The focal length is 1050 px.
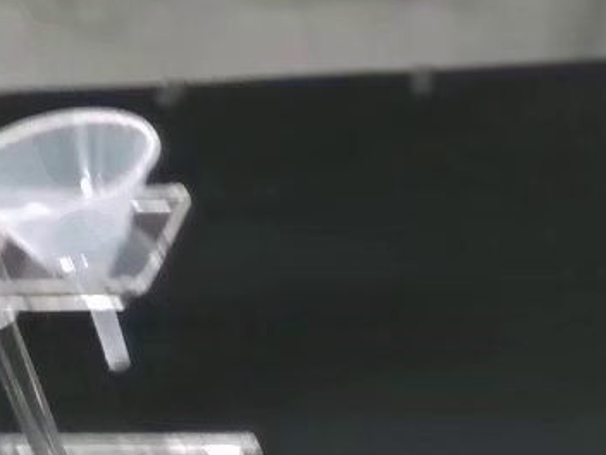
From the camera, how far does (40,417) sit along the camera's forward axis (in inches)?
22.07

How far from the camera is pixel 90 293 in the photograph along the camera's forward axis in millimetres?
460

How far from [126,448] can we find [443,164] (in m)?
0.353

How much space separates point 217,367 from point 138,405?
54mm

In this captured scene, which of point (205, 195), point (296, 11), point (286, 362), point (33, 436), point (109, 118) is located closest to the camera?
point (109, 118)

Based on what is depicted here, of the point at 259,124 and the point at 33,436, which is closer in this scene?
the point at 33,436

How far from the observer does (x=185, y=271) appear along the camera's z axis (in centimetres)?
78.7

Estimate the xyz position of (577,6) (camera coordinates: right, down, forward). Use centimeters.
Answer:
(30.9, -25.0, 115.8)

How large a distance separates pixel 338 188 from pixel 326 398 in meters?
0.240

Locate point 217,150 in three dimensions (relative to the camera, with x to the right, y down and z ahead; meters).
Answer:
(-0.075, -0.068, 0.932)

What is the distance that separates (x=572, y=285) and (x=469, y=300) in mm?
71

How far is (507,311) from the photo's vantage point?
693mm

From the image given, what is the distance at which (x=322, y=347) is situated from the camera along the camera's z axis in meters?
0.691

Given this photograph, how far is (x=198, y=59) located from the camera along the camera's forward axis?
127.0cm

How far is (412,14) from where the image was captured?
1202 millimetres

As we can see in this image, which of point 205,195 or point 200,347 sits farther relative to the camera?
point 205,195

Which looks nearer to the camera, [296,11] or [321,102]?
[321,102]

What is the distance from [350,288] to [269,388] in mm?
106

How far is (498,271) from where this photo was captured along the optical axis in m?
0.729

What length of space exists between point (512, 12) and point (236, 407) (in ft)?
2.254

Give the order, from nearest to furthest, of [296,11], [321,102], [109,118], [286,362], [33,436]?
1. [109,118]
2. [33,436]
3. [286,362]
4. [321,102]
5. [296,11]

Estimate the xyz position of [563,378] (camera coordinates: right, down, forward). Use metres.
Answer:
(0.158, 0.092, 0.634)

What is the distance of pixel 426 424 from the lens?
0.621 m
